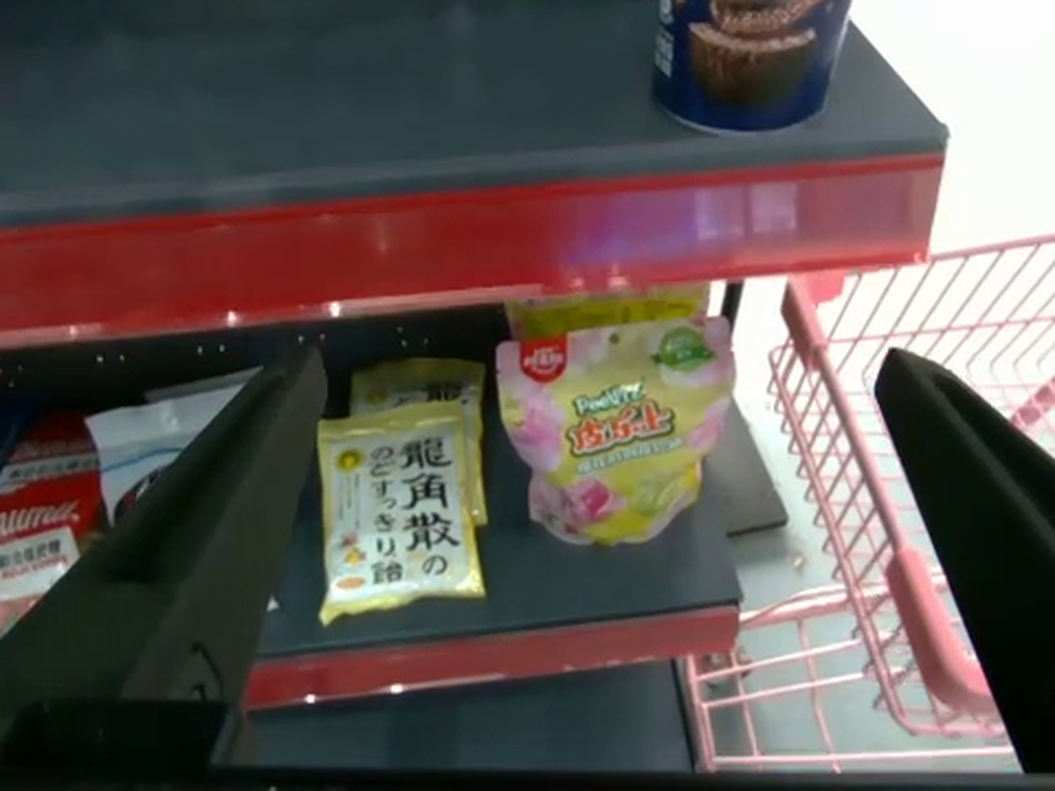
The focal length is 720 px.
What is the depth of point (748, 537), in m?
1.199
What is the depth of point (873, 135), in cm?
25.9
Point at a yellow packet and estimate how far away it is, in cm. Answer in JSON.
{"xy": [401, 537], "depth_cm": 60.2}
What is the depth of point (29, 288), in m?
0.239
